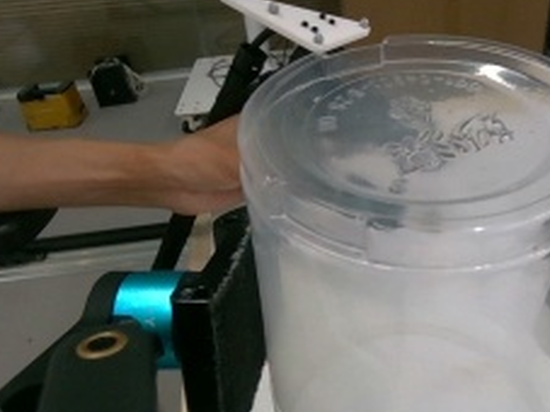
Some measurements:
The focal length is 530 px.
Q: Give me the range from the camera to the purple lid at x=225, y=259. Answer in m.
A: no purple lid in view
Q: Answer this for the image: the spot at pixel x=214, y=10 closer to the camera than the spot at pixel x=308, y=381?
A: no
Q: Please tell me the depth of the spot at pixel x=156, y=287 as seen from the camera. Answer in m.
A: 0.08
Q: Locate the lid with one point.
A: x=430, y=144
